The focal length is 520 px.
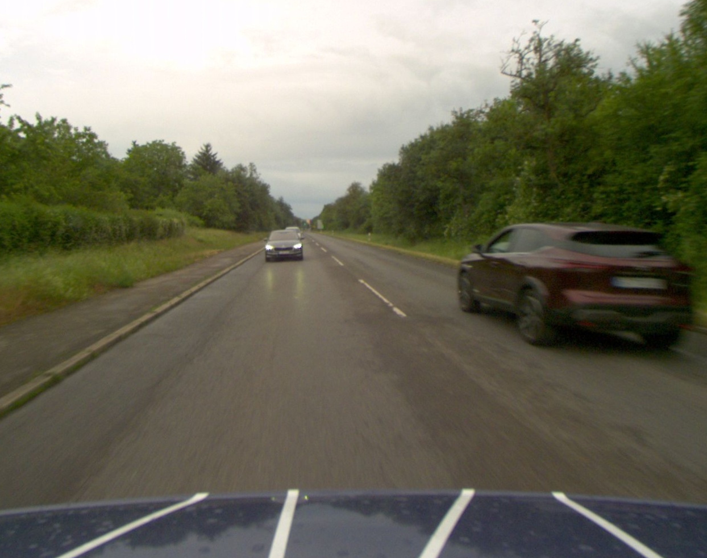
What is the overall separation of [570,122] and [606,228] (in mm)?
3673

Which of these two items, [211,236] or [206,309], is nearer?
[206,309]

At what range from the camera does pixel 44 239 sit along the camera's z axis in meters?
15.3

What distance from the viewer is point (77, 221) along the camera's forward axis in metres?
17.8

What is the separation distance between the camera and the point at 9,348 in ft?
22.0

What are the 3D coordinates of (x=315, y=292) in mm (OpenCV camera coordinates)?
(-1052, 294, 12970)

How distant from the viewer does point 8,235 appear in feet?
43.2

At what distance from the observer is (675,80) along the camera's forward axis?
15479mm

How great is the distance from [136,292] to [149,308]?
2754 millimetres

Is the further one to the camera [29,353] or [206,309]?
[206,309]

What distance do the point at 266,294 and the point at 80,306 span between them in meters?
4.32

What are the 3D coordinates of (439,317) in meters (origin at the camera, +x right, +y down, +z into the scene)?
(1.43, 0.64, 9.50)

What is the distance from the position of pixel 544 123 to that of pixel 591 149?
1930mm

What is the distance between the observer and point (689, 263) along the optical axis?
5179 mm

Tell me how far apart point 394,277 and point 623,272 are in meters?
11.3

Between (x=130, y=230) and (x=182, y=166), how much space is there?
55240 mm

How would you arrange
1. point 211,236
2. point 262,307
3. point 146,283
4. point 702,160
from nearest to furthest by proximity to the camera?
point 262,307, point 702,160, point 146,283, point 211,236

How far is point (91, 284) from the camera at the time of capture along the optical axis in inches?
461

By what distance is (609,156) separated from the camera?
17.8m

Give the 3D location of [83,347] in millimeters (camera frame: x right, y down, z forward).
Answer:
(-3845, 954, 7002)

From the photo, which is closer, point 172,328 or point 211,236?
point 172,328

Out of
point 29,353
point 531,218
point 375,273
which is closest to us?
point 29,353

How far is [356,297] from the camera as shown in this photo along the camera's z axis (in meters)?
11.7
